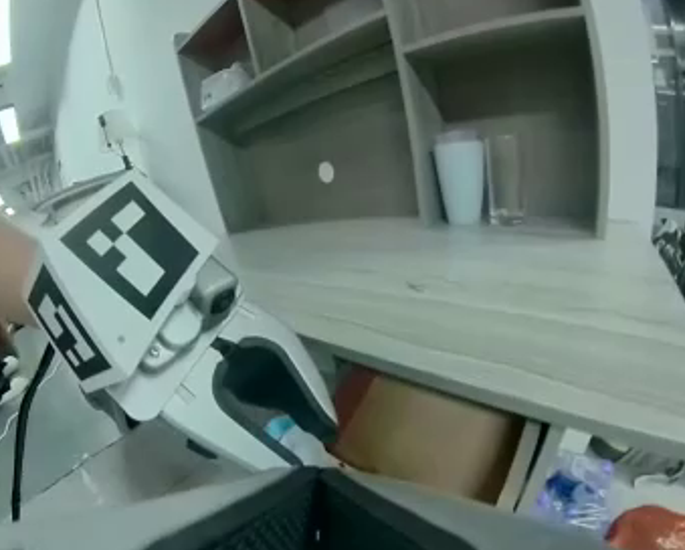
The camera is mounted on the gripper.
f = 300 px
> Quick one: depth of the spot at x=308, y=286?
approx. 34.9 cm
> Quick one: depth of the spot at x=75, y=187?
approx. 89.4 cm
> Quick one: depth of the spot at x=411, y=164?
approx. 60.1 cm
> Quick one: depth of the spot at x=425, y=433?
approx. 28.0 cm
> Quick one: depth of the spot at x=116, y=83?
approx. 131.5 cm
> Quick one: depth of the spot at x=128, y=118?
approx. 127.7 cm
